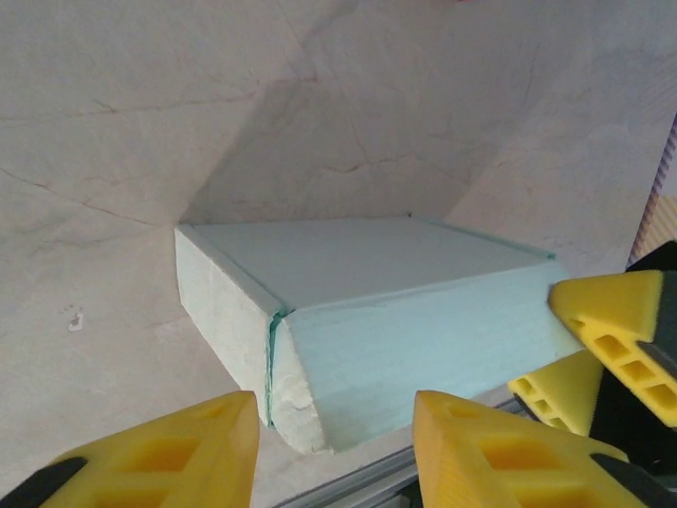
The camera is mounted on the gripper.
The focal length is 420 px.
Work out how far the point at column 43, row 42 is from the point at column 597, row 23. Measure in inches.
about 15.0 in
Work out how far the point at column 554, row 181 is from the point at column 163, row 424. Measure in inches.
about 15.1 in
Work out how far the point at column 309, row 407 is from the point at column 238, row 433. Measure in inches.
about 1.5 in
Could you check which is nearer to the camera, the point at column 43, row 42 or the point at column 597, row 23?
the point at column 43, row 42
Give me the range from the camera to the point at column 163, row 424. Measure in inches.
about 2.9 in
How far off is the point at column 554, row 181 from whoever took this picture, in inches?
about 14.4 in
